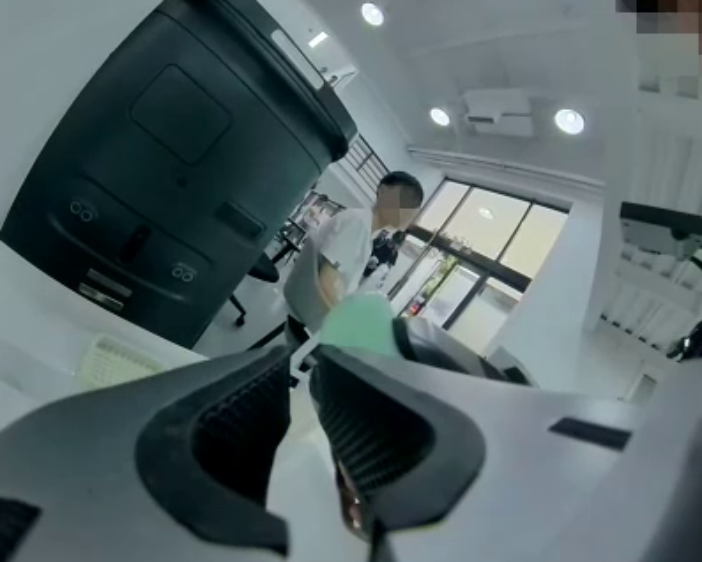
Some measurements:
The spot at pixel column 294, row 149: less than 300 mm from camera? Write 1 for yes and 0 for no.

0

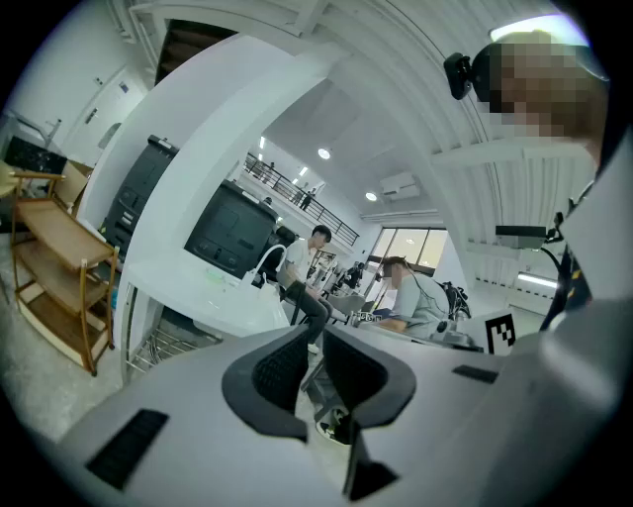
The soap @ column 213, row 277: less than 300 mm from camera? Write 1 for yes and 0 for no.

0

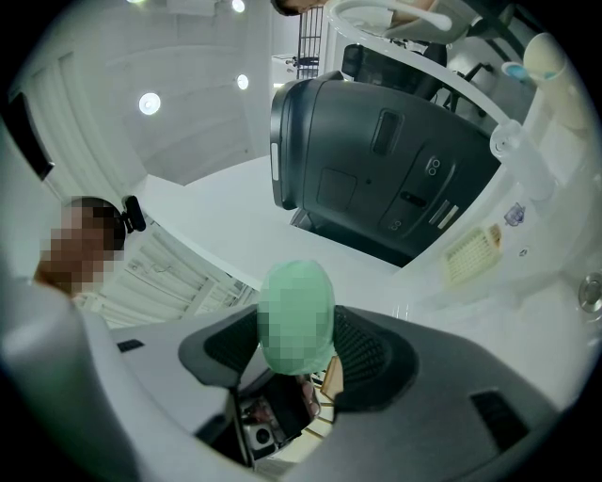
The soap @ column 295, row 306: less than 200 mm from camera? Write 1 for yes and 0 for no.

1

